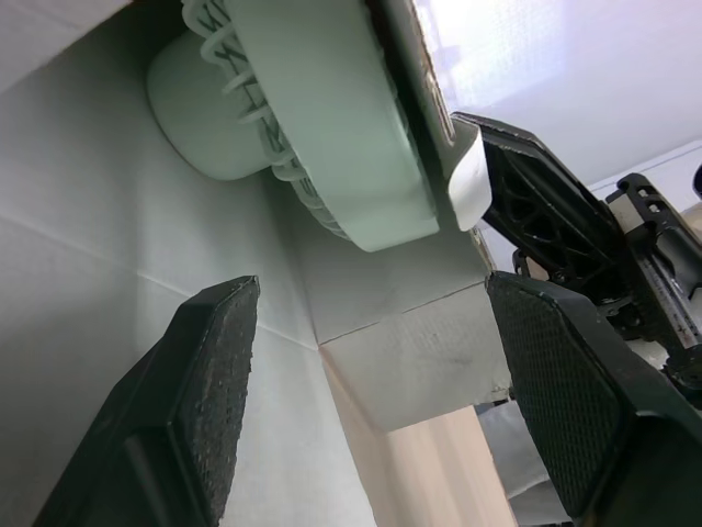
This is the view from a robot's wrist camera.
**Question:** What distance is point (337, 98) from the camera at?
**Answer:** 84 millimeters

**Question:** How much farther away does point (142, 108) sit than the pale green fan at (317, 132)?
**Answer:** 40 millimeters

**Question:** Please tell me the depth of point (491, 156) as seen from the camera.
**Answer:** 134 millimeters

